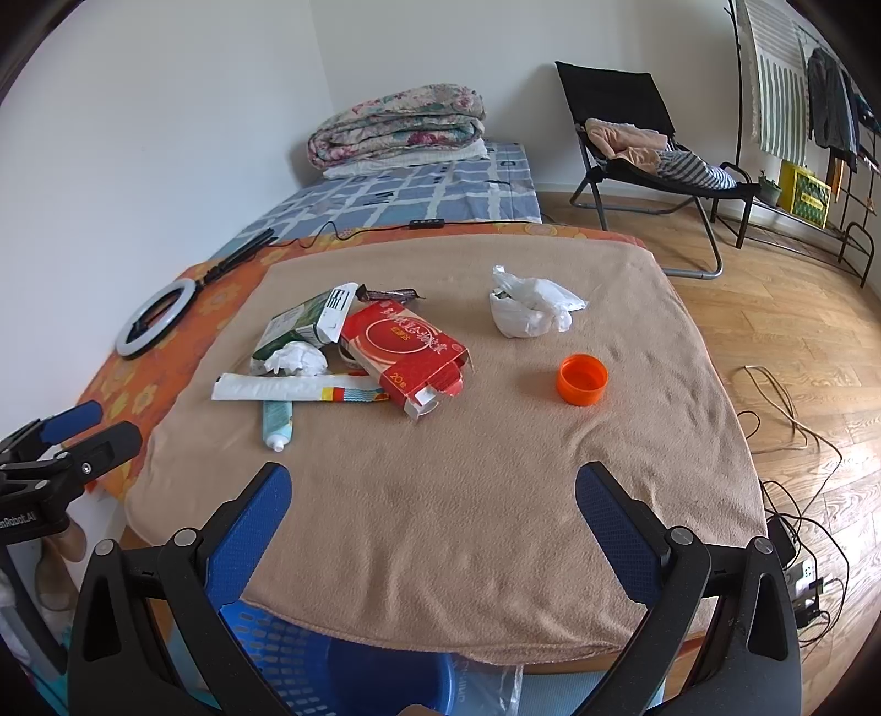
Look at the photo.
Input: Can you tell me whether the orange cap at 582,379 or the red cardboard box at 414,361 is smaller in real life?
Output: the orange cap
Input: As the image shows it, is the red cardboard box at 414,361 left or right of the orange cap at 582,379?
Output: left
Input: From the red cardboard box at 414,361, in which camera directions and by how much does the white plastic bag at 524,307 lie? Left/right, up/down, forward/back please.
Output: right by 4.3 inches, up by 2.2 inches, forward by 0.7 inches
